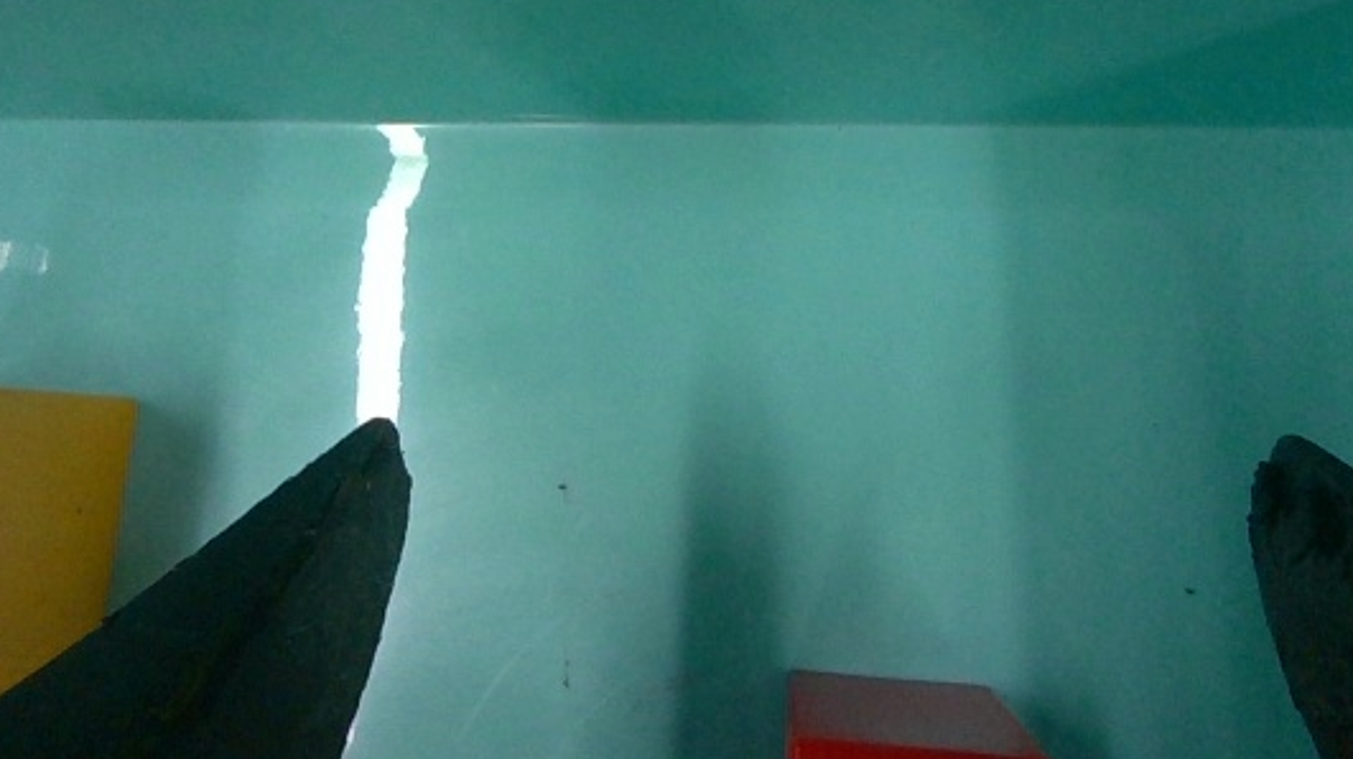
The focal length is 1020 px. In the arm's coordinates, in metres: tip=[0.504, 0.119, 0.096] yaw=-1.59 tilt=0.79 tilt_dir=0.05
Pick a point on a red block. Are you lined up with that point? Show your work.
Red block: pixel (918, 747)
Where the gripper would land if lowered vertically: (821, 482)
Gap right in the image ~ 0.011 m
Gap up in the image ~ -0.031 m
Image right, in the arm's axes = (cos(yaw), sin(yaw)) = (cos(-1.59), sin(-1.59)) = (-0.019, -1.000)
Image up, in the arm's axes = (-sin(yaw), cos(yaw)) = (1.000, -0.019)
Move = gap right * image right + gap up * image up = 0.011 * (-0.019, -1.000) + (-0.031) * (1.000, -0.019) = (-0.031, -0.010) m
Target = tip + move = (0.504, 0.119) + (-0.031, -0.010) = (0.473, 0.109) m
Distance to move = sqrt((-0.031)**2 + (-0.010)**2) = 0.033 m
Lined up (within 0.02 m)? 0.033 >= 0.02, so no
